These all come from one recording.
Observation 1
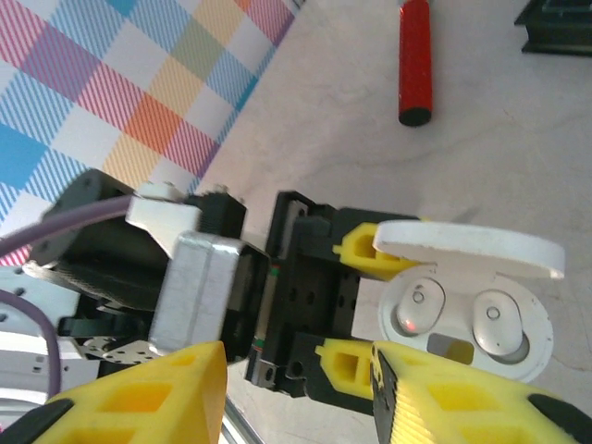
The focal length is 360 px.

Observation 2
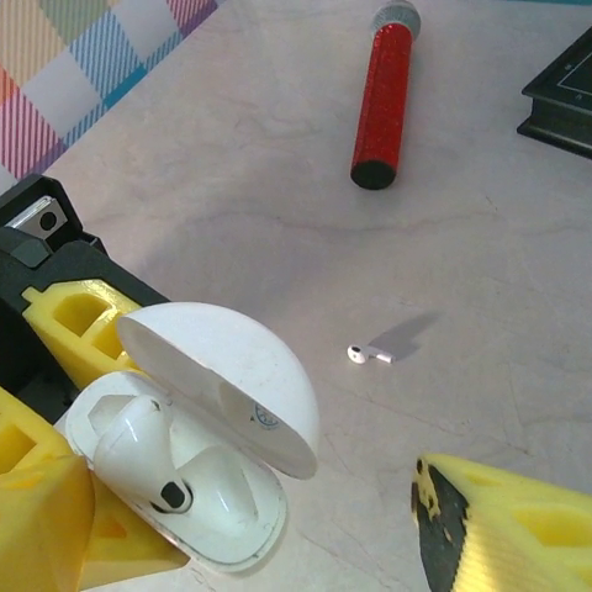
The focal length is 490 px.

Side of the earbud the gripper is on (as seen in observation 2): right
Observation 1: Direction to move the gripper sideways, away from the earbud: left.
